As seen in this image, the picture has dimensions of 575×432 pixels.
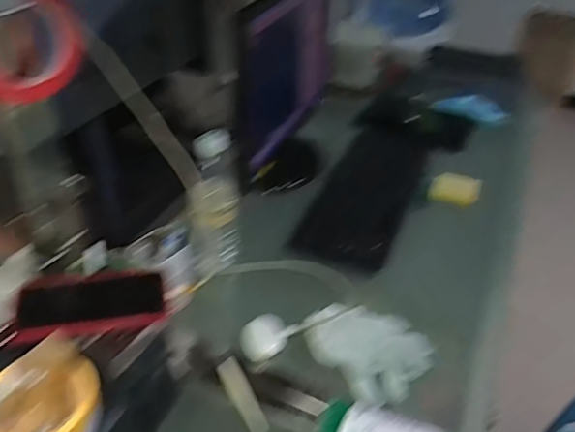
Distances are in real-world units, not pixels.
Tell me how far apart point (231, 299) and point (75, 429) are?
44.6 centimetres

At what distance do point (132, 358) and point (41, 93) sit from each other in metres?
0.30

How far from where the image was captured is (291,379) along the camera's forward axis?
2.357 feet

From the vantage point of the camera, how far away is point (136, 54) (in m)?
1.68

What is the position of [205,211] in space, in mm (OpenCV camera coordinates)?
(-123, -7, 808)

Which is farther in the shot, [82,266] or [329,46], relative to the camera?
[329,46]

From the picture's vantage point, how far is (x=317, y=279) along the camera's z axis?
86.8 cm

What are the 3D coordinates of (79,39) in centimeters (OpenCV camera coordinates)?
(-21.9, -18.7, 56.9)

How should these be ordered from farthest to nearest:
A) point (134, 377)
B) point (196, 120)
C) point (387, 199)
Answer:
1. point (196, 120)
2. point (387, 199)
3. point (134, 377)

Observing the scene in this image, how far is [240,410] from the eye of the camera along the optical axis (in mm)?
657

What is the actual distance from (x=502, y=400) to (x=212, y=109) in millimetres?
1100

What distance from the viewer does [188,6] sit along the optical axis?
152.6cm

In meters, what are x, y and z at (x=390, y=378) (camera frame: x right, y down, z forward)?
(0.132, 0.208, 0.690)

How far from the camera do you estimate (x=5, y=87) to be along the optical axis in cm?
55.0

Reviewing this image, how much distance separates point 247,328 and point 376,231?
38.4 cm

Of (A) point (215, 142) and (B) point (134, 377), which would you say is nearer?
(B) point (134, 377)

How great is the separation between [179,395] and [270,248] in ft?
1.28

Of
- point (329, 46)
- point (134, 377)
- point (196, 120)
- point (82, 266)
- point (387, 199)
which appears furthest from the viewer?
point (196, 120)

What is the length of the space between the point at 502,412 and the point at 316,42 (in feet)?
3.03

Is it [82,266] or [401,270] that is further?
[401,270]

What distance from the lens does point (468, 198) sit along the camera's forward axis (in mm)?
951

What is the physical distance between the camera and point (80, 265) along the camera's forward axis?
2.293ft

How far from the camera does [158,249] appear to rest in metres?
0.72
